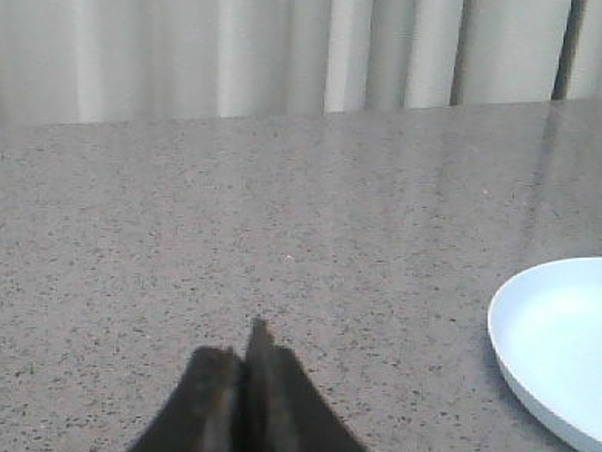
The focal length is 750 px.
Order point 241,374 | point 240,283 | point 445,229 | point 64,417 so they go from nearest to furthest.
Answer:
point 241,374 → point 64,417 → point 240,283 → point 445,229

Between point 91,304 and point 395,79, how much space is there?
17.88 inches

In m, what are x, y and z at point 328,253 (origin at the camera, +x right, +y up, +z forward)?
(0.018, -0.018, 0.497)

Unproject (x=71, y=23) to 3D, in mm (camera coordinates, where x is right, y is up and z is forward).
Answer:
(-204, 180, 663)

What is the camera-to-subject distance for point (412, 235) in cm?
52.4

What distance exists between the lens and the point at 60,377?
373 millimetres

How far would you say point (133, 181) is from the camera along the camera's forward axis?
0.587 meters

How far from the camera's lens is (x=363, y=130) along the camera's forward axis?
708 millimetres

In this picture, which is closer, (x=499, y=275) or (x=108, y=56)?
(x=499, y=275)

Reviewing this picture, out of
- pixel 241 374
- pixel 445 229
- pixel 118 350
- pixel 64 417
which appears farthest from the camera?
pixel 445 229

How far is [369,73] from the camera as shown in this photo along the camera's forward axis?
0.765m

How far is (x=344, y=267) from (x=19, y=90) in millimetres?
392

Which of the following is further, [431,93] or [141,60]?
[431,93]

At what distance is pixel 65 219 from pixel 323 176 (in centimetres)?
20.6

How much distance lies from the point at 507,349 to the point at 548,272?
76mm

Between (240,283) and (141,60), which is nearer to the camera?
(240,283)

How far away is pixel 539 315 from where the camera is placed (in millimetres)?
433

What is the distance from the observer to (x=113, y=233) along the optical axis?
0.509m

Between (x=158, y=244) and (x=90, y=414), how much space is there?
6.57 inches

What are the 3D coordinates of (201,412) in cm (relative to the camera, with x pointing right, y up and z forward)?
(-1.2, -2.3, 9.2)

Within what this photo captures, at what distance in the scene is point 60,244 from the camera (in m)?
0.493

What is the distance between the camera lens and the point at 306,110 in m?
0.767

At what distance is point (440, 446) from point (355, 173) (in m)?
0.308
